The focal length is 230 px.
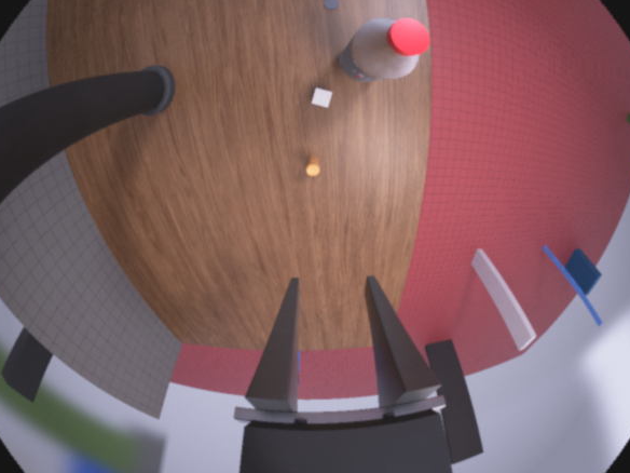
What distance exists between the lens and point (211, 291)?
1.845 feet

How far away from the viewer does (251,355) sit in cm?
242.4

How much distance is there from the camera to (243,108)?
12.29 inches

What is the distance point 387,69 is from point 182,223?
457mm

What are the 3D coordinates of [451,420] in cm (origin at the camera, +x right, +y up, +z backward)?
(136.7, -183.1, -150.1)

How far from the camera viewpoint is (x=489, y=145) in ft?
3.296

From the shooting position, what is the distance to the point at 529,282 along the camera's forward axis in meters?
1.739

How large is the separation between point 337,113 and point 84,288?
0.711 meters

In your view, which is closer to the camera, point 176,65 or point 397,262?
point 176,65

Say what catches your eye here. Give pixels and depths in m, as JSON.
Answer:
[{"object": "coin", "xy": [331, 2], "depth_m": 0.211}, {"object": "cube", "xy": [322, 97], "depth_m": 0.286}, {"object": "cylinder", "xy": [313, 166], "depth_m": 0.326}, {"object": "bottle", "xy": [379, 51], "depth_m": 0.143}]

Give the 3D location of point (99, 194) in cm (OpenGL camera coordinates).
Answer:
(-52.5, 10.4, -38.5)

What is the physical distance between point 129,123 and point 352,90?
0.406m

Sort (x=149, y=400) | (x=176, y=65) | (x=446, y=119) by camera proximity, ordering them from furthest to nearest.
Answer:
(x=446, y=119) > (x=149, y=400) > (x=176, y=65)

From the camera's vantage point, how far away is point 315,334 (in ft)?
2.216

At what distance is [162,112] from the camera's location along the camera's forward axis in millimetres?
302

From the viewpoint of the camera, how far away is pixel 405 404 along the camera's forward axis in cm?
7.4

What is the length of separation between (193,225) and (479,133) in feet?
4.595

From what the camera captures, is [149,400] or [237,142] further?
[149,400]
